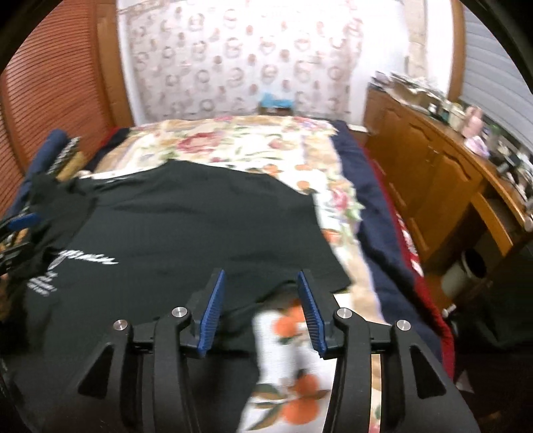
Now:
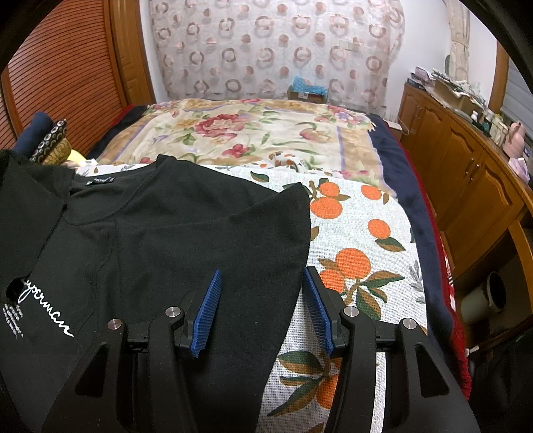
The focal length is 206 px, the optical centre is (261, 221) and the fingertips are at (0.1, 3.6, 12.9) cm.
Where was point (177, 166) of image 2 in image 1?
[184, 166]
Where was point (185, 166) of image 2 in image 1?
[189, 166]
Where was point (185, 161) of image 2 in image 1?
[189, 163]
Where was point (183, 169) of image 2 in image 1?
[188, 167]
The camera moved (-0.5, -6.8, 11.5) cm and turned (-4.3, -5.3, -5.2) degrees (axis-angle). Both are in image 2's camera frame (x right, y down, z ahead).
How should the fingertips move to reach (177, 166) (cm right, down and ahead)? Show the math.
In image 1: (184, 166)
Lens distortion: too large to triangulate
Depth by eye ≈ 18.5 cm
Right of the camera ≈ -8.2 cm
Down from the camera ≈ -5.4 cm
From the fingertips = (right, down, depth) − fingertips = (-8.2, -5.4, 18.5) − (0.1, 3.6, 12.9) = (-8.3, -9.0, 5.6) cm
Would closing now pinch that exact spot? no
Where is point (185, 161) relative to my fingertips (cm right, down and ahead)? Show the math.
In image 1: (189, 163)
Lens distortion: too large to triangulate
Depth by eye ≈ 18.9 cm
Right of the camera ≈ -7.5 cm
Down from the camera ≈ -6.0 cm
From the fingertips = (right, down, depth) − fingertips = (-7.5, -6.0, 18.9) − (0.1, 3.6, 12.9) = (-7.6, -9.6, 6.0) cm
Would closing now pinch that exact spot? no
